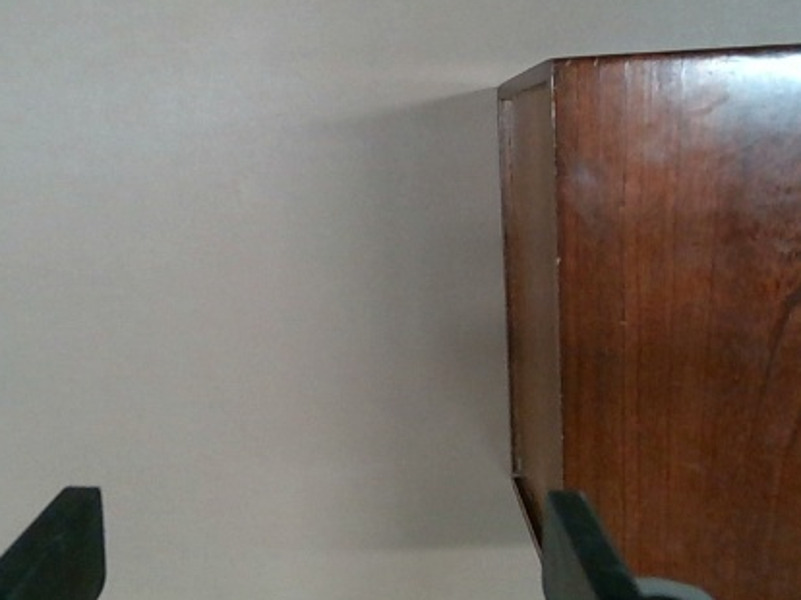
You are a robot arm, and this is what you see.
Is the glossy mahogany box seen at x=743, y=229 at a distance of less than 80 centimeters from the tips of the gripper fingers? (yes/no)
yes

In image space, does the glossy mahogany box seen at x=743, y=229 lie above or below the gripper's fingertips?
above

